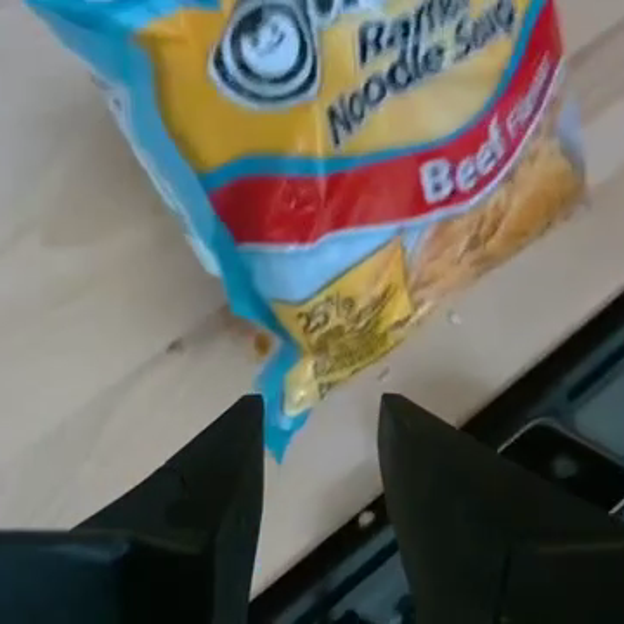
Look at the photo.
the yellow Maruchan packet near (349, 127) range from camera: 11.2 cm
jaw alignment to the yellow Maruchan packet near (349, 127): right: 0.6 cm; up: 5.3 cm
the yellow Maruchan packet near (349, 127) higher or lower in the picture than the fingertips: higher
